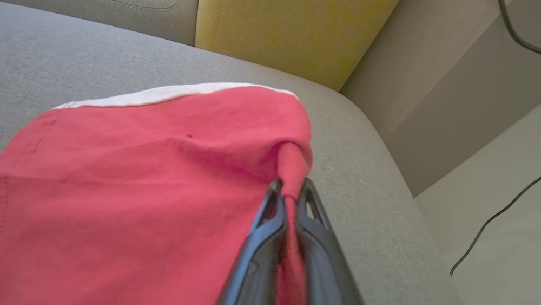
viewer distance to pixel <423, 264>: 10 inches
pixel <467, 166> distance to camera: 21 inches
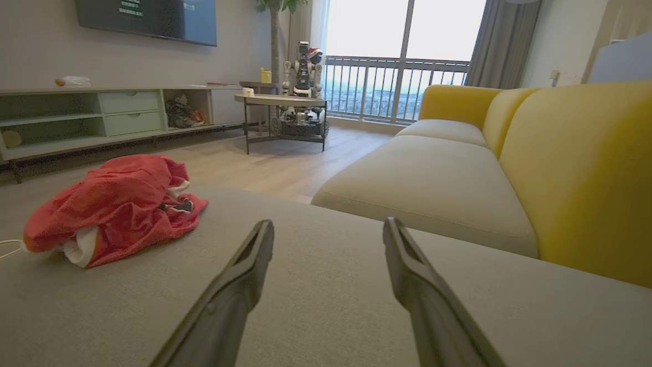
viewer distance to pixel <150, 190>: 15 inches
pixel <316, 49> distance to camera: 129 inches
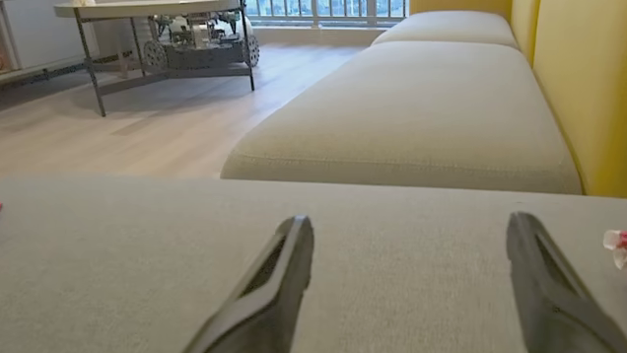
viewer distance to pixel <395, 106>: 35 inches
pixel <395, 0> distance to camera: 156 inches
